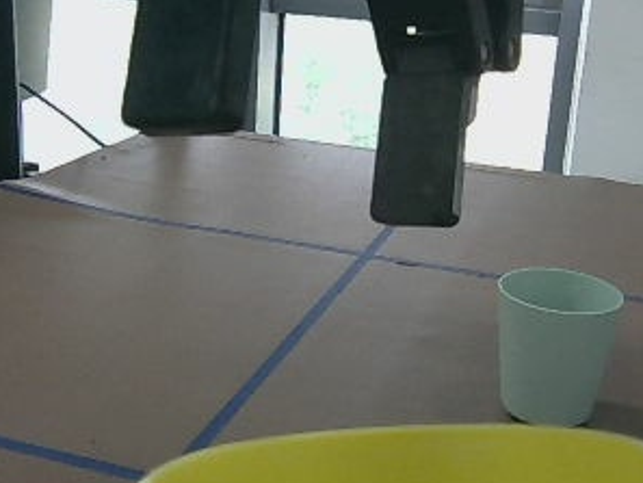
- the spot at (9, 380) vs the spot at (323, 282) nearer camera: The spot at (9, 380)
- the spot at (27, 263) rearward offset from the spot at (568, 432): 68.3cm
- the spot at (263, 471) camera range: 16.4cm
